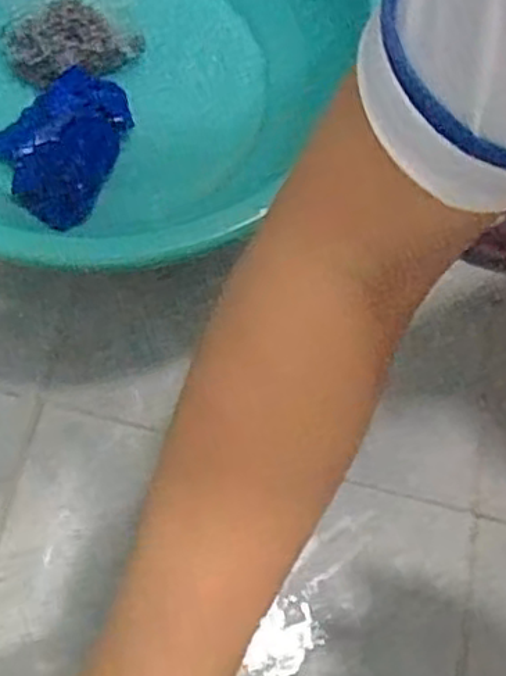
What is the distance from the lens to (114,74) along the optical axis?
0.606m

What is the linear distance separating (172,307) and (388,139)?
0.354m

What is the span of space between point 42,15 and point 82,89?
72 millimetres

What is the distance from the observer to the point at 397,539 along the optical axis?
1.906 ft

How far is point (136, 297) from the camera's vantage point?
1.969 ft

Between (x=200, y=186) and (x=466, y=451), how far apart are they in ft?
0.857

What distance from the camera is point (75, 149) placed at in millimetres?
587

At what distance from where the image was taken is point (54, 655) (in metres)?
0.535

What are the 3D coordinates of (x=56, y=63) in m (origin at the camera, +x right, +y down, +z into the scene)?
(-0.150, -0.208, 0.595)

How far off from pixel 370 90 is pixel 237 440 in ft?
0.439

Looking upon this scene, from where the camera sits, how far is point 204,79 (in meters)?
0.621

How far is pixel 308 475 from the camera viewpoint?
32.6cm

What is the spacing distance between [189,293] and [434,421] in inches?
7.50

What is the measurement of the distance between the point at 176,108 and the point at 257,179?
0.273ft

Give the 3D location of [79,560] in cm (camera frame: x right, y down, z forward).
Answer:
(-11.3, 14.0, 55.5)

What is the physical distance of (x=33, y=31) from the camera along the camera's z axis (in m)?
0.599

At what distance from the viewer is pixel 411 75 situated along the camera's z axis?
254 millimetres

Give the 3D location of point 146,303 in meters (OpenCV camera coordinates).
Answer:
(-0.078, -0.027, 0.600)
